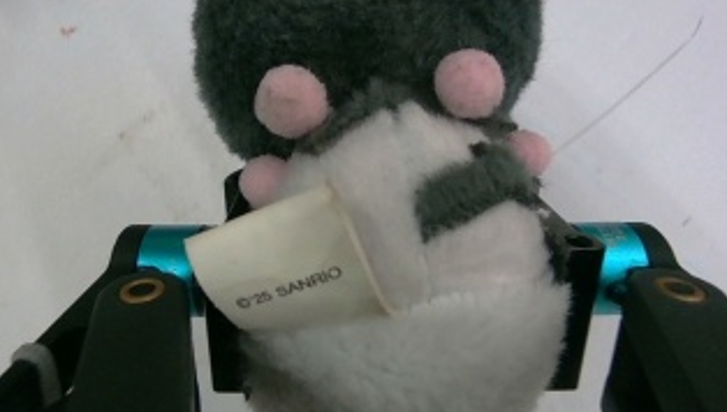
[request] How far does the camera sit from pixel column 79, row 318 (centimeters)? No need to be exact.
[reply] 7 cm
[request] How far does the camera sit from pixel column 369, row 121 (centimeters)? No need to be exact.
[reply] 7 cm
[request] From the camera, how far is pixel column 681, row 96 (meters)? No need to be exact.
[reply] 0.23 m
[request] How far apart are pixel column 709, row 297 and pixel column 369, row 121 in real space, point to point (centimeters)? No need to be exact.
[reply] 5 cm
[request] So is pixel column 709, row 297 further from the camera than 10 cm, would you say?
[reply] no
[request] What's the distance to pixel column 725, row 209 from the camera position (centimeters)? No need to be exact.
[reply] 22 cm
